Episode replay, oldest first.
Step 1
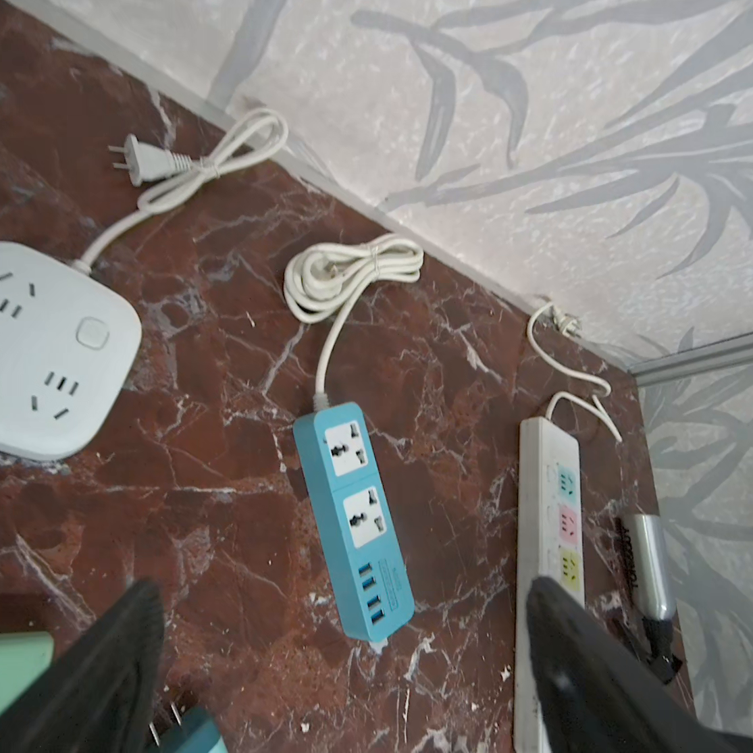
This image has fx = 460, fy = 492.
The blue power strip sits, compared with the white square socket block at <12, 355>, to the right in the photo.
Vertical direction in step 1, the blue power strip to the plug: up.
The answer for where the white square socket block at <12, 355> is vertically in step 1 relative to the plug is down.
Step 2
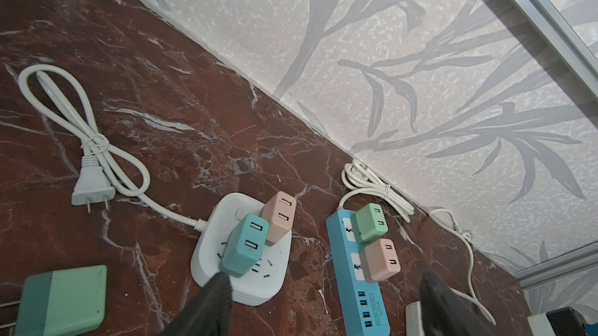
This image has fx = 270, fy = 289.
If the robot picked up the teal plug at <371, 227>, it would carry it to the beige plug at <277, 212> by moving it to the left in the frame.
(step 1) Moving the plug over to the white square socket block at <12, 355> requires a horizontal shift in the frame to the left.
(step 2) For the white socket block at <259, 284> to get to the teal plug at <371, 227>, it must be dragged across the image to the right.
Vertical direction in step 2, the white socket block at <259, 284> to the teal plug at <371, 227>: up.
